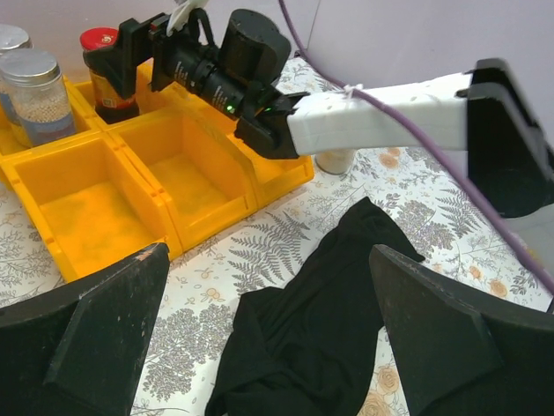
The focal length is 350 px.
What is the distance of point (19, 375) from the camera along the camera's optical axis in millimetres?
63

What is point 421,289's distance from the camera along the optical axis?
100 millimetres

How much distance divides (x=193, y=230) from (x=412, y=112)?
27.3cm

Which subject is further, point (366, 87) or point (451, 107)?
point (366, 87)

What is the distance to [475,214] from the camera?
2.064 ft

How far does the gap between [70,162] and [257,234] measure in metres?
0.254

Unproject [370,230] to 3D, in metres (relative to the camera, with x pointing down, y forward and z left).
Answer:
(0.032, 0.496, -0.134)

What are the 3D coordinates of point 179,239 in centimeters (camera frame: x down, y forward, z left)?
(3.7, 40.6, 11.5)

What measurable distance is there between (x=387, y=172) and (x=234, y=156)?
12.79 inches

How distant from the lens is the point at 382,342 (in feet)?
1.403

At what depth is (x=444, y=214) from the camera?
0.609 metres

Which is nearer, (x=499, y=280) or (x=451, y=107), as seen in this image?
(x=451, y=107)

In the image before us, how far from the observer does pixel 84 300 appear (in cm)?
8.5

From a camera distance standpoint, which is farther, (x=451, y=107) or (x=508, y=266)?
(x=508, y=266)

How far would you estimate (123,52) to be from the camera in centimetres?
37.6

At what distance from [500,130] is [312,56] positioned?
0.706 m

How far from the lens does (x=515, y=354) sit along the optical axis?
0.199 ft

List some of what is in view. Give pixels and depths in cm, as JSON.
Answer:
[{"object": "black cloth", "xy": [314, 330], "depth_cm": 39.8}]
